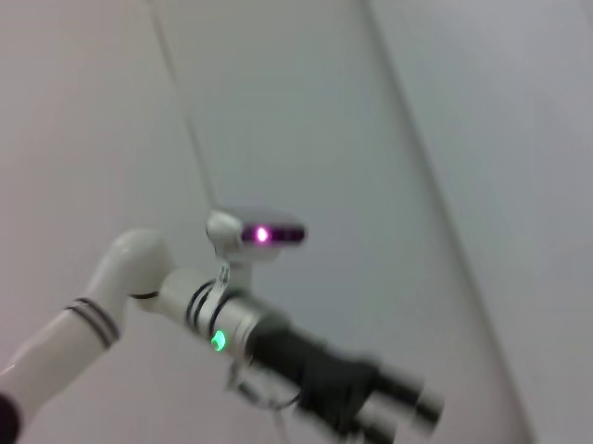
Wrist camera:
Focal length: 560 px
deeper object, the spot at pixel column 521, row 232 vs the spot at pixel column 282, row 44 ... spot at pixel column 282, row 44
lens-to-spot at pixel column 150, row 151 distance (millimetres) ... 889
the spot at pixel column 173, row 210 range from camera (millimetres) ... 885
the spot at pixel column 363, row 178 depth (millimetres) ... 942
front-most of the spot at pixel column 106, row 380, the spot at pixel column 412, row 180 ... spot at pixel column 106, row 380
